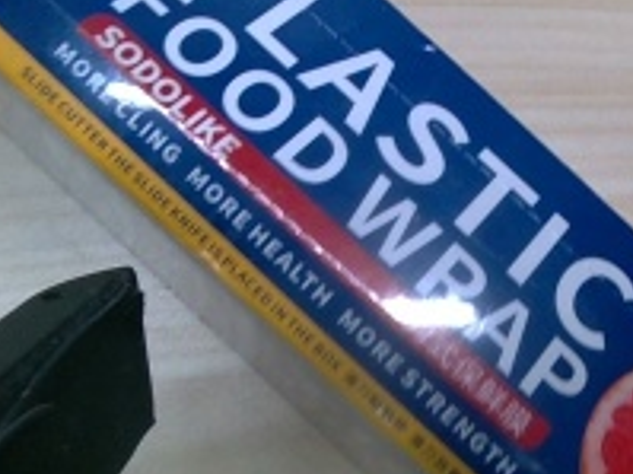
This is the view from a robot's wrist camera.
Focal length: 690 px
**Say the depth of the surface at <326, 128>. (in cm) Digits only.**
9.9

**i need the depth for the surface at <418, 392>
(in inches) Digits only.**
3.6

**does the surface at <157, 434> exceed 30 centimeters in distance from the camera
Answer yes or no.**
No.

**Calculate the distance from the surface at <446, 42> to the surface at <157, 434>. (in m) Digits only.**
0.112

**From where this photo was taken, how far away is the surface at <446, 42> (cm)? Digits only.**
17.0

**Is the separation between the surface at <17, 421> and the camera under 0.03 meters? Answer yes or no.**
No.

